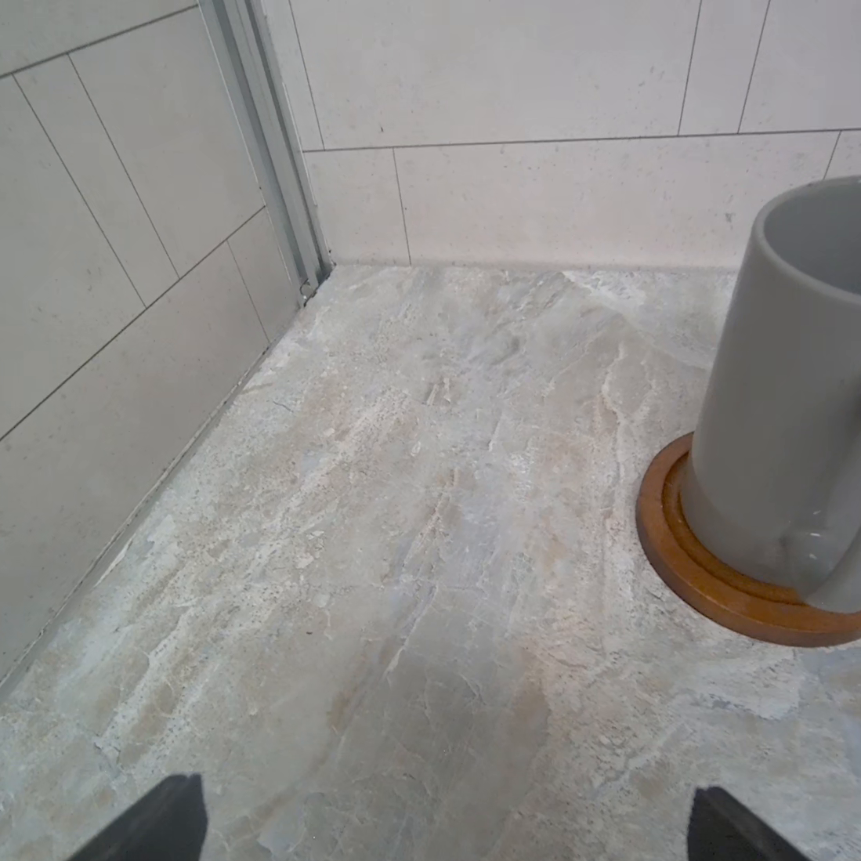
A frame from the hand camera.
Lining my fingers up with the dark grey ceramic mug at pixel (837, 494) takes a sideways move of 4.8 in right.
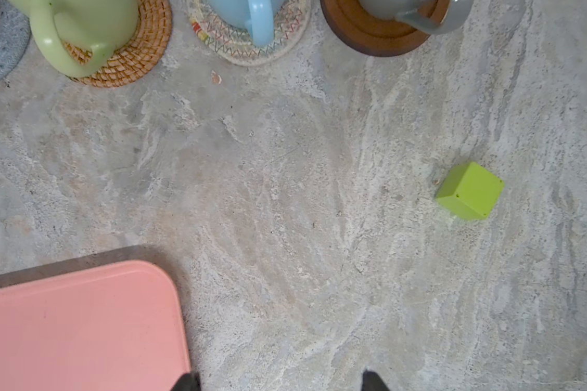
Lining my fingers up with the small lime-green cube takes a sideways move of 5.6 in right.
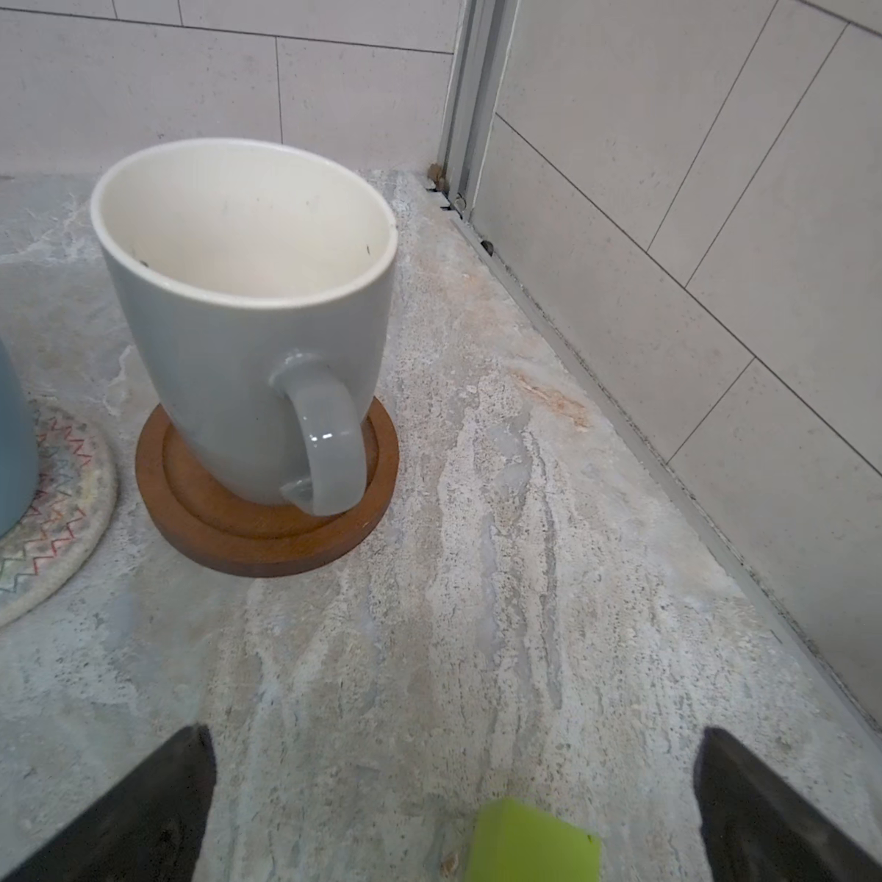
Lining my fingers up with the small lime-green cube takes a sideways move of 0.9 in right.
